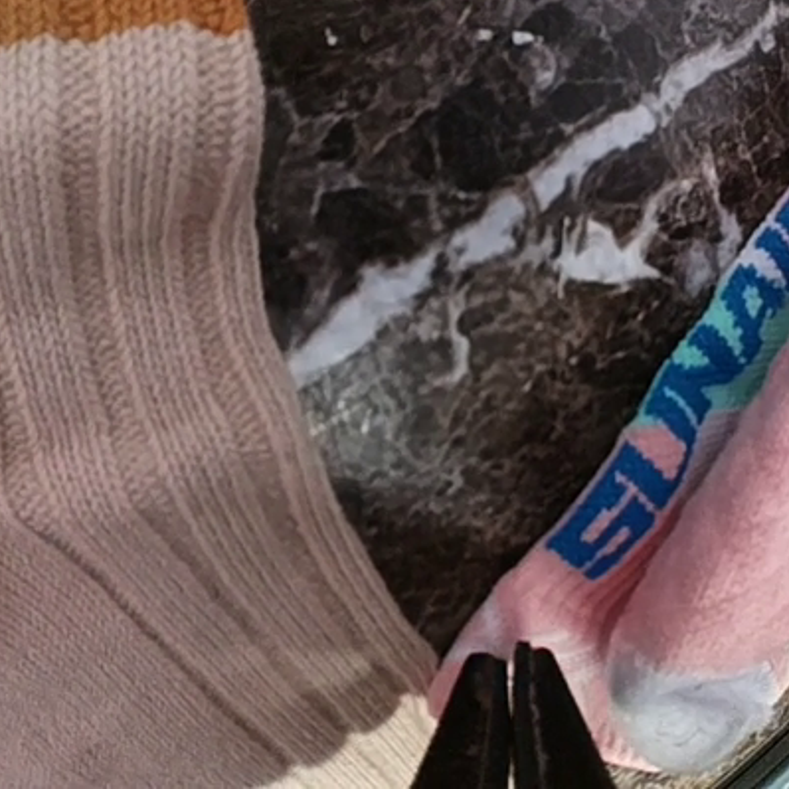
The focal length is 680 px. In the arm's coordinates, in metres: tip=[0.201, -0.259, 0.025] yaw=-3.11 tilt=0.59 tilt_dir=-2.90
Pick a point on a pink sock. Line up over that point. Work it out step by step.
Pink sock: pixel (558, 602)
Going straight down, the gripper lands at: (465, 627)
Error right in the image ≈ 0.011 m
Error up in the image ≈ 0.008 m
Image right, in the arm's axes = (cos(yaw), sin(yaw)) = (cos(-3.11), sin(-3.11)) = (-1.000, -0.032)
Image up, in the arm's axes = (-sin(yaw), cos(yaw)) = (0.032, -1.000)
Move = error right × image right + error up × image up = 0.011 × (-1.000, -0.032) + 0.008 × (0.032, -1.000) = (-0.011, -0.008) m
Goal = tip + move = (0.201, -0.259) + (-0.011, -0.008) = (0.190, -0.267) m
Distance to move = √((-0.011)² + (-0.008)²) = 0.014 m
Lined up already (within 0.02 m)? 0.014 < 0.02, so yes
